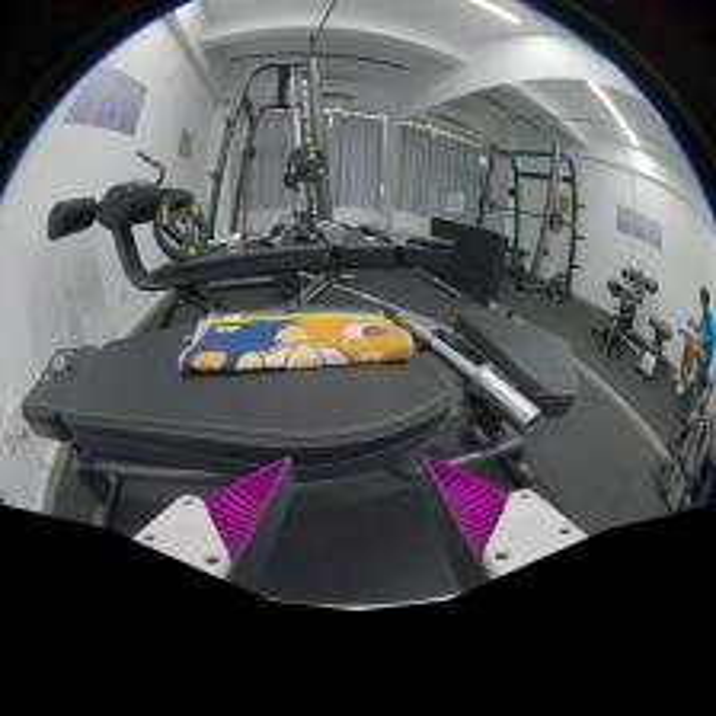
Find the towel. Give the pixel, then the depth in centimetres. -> (295, 343), 42.9 cm
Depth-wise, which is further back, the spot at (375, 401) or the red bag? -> The camera can't see the red bag from here.
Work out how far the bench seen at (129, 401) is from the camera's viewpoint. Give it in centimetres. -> 28.9 cm
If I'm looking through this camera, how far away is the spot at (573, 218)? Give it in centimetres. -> 308.0 cm
